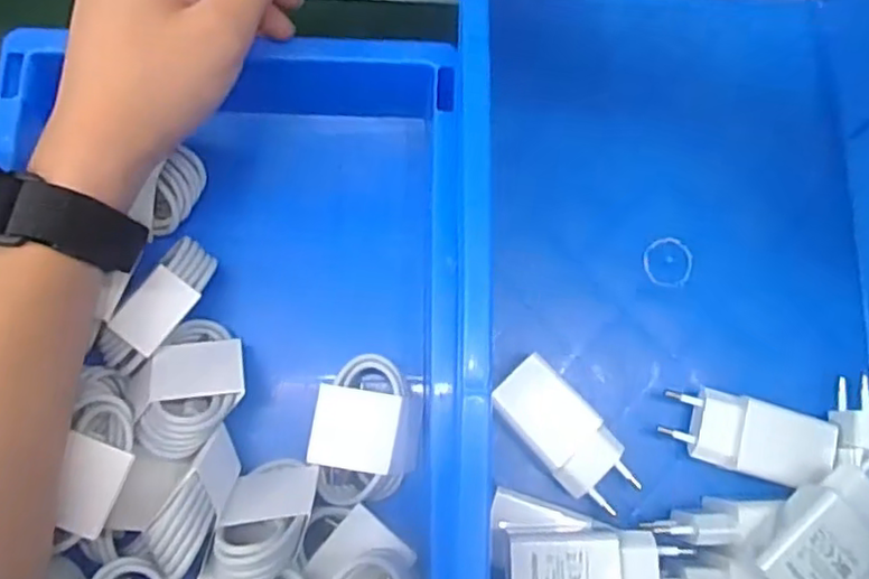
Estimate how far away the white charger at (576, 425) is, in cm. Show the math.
Edge pixels: (498, 384), (616, 514)
Real size: about 8.4 cm
Size in the image = sqrt((616 - 498)^2 + (514 - 384)^2) = 176 px
Focal length: about 710 px
Distance from the camera = focal length * real size / size in the image = 710 * 8.4 / 176 = 33.9 cm
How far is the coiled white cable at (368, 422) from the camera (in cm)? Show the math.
Edge pixels: (360, 355), (360, 504)
Real size: about 7.0 cm
Size in the image = 504 - 355 = 149 px
Distance from the camera = focal length * real size / size in the image = 710 * 7.0 / 149 = 33.4 cm
